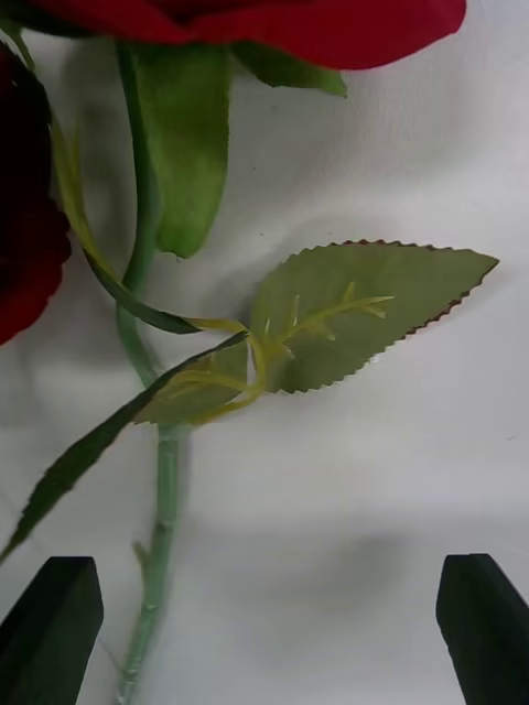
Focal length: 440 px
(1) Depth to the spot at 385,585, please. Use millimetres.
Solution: 129 millimetres
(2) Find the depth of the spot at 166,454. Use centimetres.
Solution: 11.9 centimetres
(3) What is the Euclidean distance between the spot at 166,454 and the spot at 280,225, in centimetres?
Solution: 6.7 centimetres
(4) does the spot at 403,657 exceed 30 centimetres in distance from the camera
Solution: No
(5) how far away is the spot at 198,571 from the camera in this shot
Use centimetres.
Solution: 13.5 centimetres
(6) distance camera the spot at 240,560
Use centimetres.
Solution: 13.1 centimetres
